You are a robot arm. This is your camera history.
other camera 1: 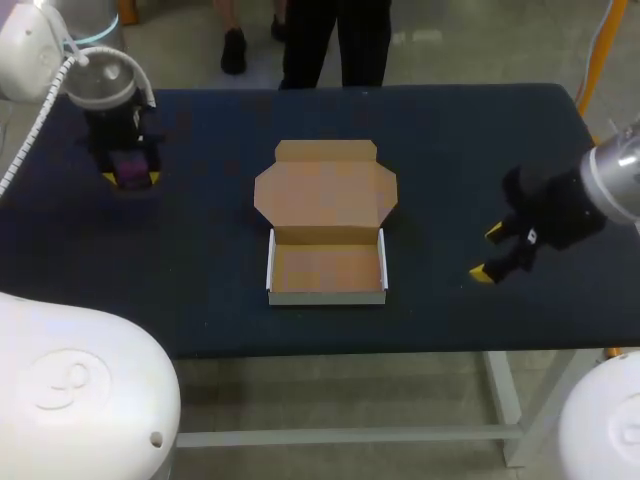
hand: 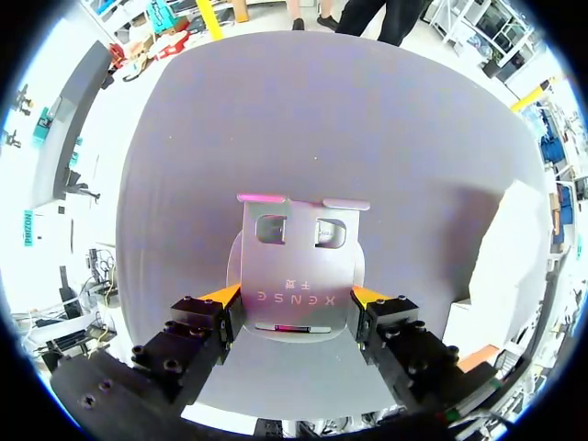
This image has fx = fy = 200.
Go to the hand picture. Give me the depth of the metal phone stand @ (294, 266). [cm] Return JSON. {"value_cm": 9.0}
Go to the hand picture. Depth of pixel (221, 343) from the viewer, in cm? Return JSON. {"value_cm": 6.7}
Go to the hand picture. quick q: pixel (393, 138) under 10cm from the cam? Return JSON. {"value": false}
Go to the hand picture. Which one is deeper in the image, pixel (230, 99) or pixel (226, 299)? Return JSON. {"value": "pixel (230, 99)"}
